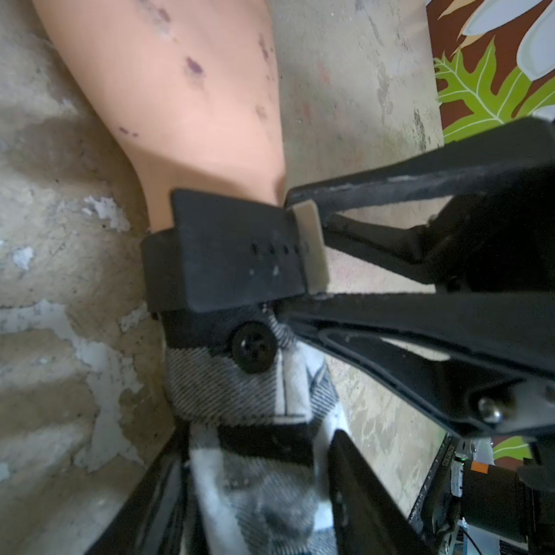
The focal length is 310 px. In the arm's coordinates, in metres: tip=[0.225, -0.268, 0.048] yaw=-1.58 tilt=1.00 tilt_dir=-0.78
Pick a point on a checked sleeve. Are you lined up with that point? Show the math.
Checked sleeve: pixel (243, 393)
Going straight down, the gripper lands at: (262, 448)
Offset right in the image ~ -0.015 m
Offset up in the image ~ 0.018 m
Image right, in the arm's axes = (cos(yaw), sin(yaw)) = (cos(-1.58), sin(-1.58)) = (-0.009, -1.000)
Image up, in the arm's axes = (-sin(yaw), cos(yaw)) = (1.000, -0.009)
Move = offset right * image right + offset up * image up = -0.015 * (-0.009, -1.000) + 0.018 * (1.000, -0.009) = (0.018, 0.015) m
Goal = tip + move = (0.225, -0.268) + (0.018, 0.015) = (0.243, -0.253) m
Length of the move = sqrt(0.018**2 + 0.015**2) = 0.023 m
Lined up (within 0.02 m)? 0.023 >= 0.02, so no
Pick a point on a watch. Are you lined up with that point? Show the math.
Watch: pixel (230, 260)
Going straight down, the gripper lands at: (262, 448)
Offset right in the image ~ -0.023 m
Offset up in the image ~ 0.050 m
Image right, in the arm's axes = (cos(yaw), sin(yaw)) = (cos(-1.58), sin(-1.58)) = (-0.009, -1.000)
Image up, in the arm's axes = (-sin(yaw), cos(yaw)) = (1.000, -0.009)
Move = offset right * image right + offset up * image up = -0.023 * (-0.009, -1.000) + 0.050 * (1.000, -0.009) = (0.050, 0.023) m
Goal = tip + move = (0.225, -0.268) + (0.050, 0.023) = (0.275, -0.245) m
Length of the move = sqrt(0.050**2 + 0.023**2) = 0.055 m
Lined up (within 0.02 m)? 0.055 >= 0.02, so no
